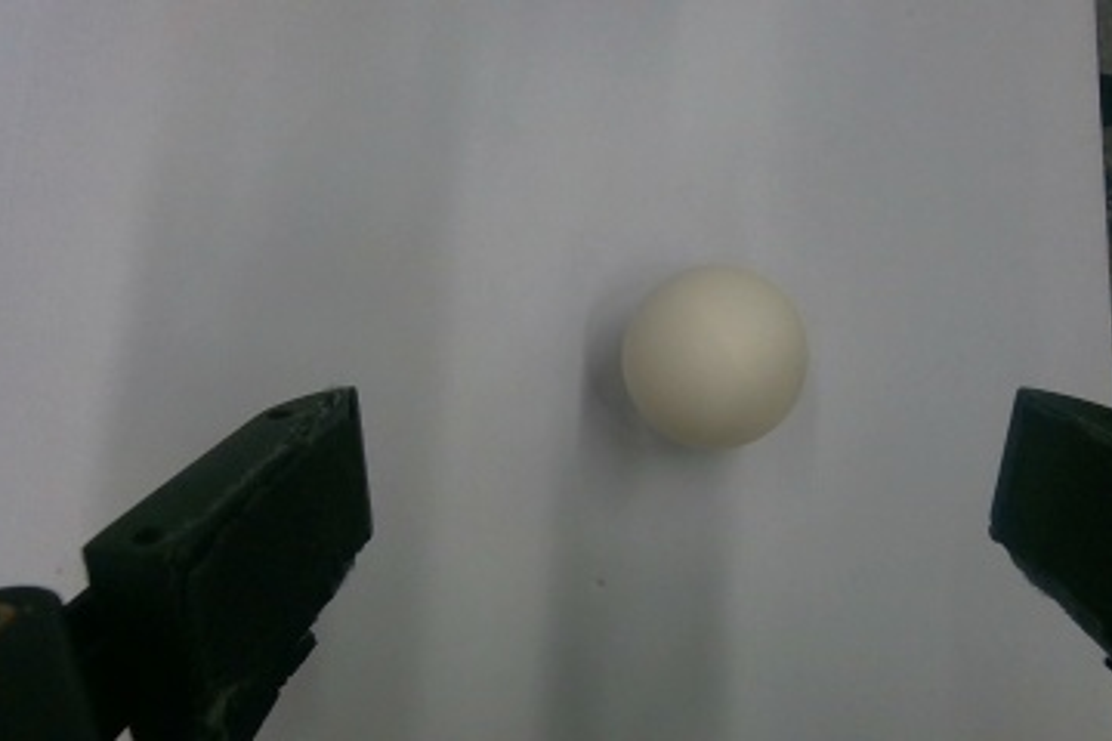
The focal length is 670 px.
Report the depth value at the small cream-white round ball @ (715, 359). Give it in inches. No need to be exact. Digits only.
5
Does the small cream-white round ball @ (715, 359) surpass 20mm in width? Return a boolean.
True
